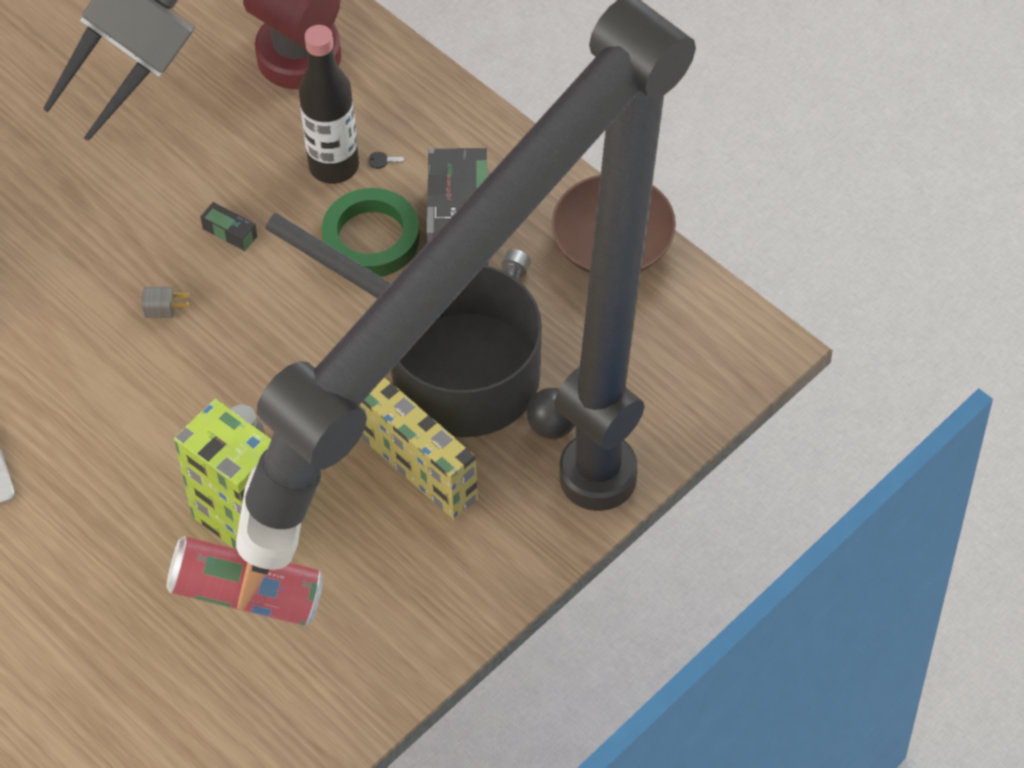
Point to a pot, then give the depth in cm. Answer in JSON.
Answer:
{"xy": [464, 347], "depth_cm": 303.2}

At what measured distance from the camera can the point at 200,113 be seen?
10.584ft

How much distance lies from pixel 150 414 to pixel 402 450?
0.301m

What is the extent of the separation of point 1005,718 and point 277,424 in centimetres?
165.7

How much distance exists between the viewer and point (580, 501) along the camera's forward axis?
290.8 cm

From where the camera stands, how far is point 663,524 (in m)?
3.809

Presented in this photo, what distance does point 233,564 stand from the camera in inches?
95.91

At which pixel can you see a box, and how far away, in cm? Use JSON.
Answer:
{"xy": [420, 449], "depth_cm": 285.8}

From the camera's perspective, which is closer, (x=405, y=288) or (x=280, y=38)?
(x=405, y=288)

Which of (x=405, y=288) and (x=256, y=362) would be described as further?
(x=256, y=362)

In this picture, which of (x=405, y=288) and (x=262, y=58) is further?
(x=262, y=58)

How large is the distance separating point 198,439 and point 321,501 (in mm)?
200

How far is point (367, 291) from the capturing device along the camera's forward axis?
2973mm

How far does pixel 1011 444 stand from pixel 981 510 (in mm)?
121

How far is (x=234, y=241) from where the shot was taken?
3109 mm

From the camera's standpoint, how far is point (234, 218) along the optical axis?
3.108 metres

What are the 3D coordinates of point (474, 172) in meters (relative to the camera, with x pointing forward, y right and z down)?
(3.076, -0.043, -0.240)

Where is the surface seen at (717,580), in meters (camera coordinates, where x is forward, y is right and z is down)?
(3.759, 0.285, 0.272)

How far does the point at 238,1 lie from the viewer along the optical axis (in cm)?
332.0
